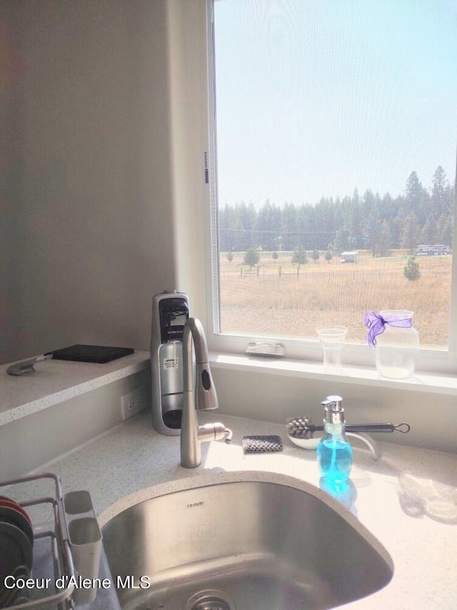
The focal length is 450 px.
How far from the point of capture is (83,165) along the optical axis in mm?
1610

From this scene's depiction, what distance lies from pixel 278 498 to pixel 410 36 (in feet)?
4.16

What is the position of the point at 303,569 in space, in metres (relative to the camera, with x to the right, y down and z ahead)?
(0.18, 0.62, 1.06)

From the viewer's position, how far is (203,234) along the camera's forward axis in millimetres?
1589

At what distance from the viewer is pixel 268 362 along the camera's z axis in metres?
1.44

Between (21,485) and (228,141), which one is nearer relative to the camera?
(21,485)

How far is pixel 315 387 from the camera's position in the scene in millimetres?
1333

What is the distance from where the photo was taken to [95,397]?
134 cm

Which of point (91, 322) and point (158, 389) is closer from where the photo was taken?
point (158, 389)

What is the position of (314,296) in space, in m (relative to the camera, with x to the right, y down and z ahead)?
(0.27, -0.03, 1.42)

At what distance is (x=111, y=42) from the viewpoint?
152 centimetres

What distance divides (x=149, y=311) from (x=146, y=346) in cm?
12

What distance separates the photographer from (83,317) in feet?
5.52

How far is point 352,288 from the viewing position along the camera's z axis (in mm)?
1363

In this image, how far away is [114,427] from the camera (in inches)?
55.2

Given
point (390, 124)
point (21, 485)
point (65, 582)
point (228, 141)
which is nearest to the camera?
point (65, 582)

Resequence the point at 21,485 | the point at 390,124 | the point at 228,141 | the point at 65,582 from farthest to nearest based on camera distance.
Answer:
the point at 228,141 → the point at 390,124 → the point at 21,485 → the point at 65,582

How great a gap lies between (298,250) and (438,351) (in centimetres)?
50

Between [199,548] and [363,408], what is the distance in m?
0.57

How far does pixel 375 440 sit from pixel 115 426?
77cm

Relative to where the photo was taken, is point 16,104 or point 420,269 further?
point 16,104

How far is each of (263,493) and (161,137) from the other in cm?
112

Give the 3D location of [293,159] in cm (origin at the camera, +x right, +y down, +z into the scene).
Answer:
(21, -46, 142)
